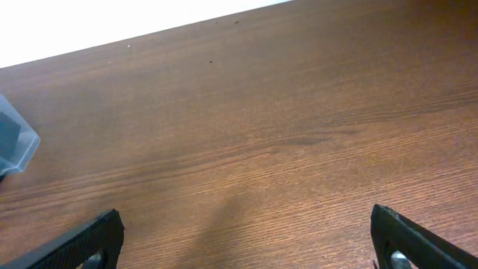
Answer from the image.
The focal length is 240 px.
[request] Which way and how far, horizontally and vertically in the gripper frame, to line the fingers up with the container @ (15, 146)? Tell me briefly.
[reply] You'd move 29.5 centimetres left and 7.6 centimetres down.
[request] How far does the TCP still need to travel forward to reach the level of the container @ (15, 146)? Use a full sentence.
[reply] The fingertips would come level with the container @ (15, 146) after a forward move of 20.9 centimetres.
